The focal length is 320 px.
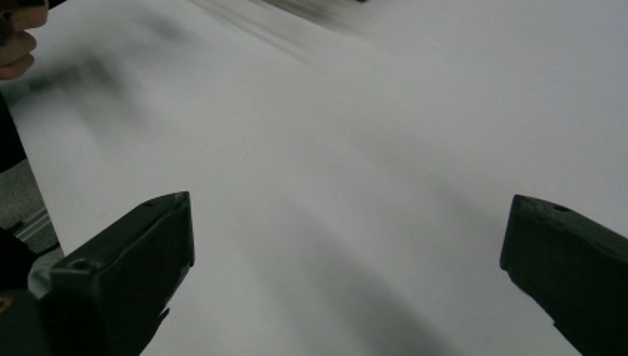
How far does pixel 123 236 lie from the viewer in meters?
0.07

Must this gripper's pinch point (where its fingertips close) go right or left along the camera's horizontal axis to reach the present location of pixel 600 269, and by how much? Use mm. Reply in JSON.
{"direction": "right", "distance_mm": 48}

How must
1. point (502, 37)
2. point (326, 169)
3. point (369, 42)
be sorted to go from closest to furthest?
point (326, 169), point (502, 37), point (369, 42)

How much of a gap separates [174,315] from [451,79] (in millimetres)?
220

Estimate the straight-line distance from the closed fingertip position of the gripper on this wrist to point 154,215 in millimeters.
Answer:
59

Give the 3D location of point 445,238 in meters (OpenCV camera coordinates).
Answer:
(0.066, 0.030, 0.160)

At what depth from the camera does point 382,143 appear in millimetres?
199

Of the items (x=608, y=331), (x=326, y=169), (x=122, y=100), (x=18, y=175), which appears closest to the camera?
(x=608, y=331)

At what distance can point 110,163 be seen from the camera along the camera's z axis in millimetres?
248

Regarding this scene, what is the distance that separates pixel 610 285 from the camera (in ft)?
0.20

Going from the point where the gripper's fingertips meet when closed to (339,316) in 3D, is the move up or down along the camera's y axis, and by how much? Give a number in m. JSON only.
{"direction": "down", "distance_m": 0.059}

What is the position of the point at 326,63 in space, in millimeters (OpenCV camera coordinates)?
(10, -89, 251)

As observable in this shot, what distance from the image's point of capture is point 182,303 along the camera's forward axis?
0.573 ft

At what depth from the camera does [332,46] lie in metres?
0.26

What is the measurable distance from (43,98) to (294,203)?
1.002 ft

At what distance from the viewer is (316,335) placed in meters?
0.15

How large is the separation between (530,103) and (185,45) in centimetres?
29.6

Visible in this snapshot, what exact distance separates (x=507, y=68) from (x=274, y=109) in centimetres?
15.8

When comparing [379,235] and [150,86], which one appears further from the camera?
[150,86]

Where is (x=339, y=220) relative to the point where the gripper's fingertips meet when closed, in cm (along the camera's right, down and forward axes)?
(0.6, 1.7, 6.6)

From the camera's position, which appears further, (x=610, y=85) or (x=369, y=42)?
(x=369, y=42)

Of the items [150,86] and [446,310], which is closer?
[446,310]

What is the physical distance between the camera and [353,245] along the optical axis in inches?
6.67

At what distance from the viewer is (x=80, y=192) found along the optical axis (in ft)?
0.78

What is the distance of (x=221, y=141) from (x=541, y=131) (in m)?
0.20

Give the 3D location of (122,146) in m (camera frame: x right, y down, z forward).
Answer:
(-0.153, -0.025, 0.256)

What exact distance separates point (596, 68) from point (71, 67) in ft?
1.50
